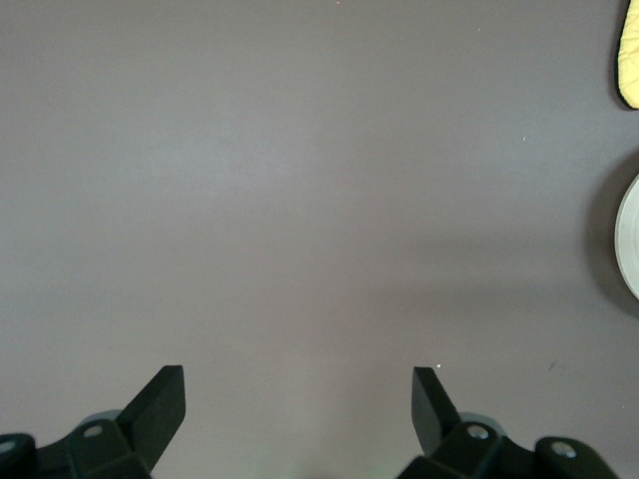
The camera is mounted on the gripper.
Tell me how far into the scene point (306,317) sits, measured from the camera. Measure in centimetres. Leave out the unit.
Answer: 65.8
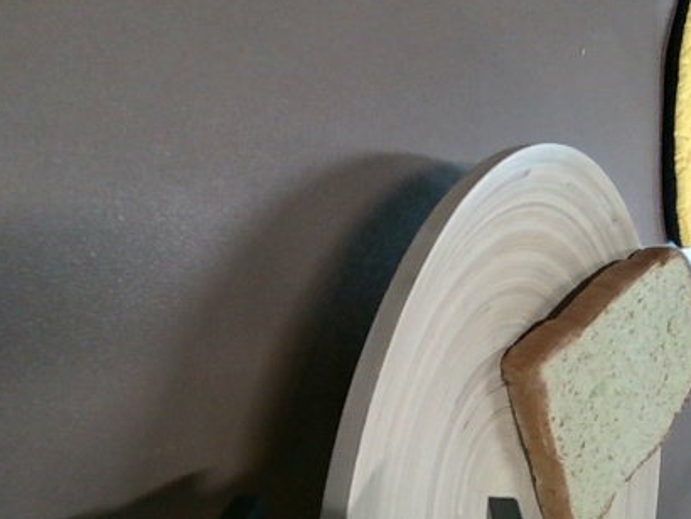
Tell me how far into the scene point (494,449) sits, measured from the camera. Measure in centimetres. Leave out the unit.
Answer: 28.1
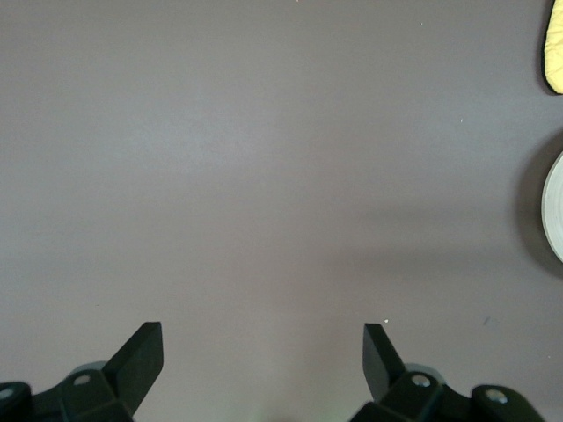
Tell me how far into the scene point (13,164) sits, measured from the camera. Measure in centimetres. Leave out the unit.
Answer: 65.9
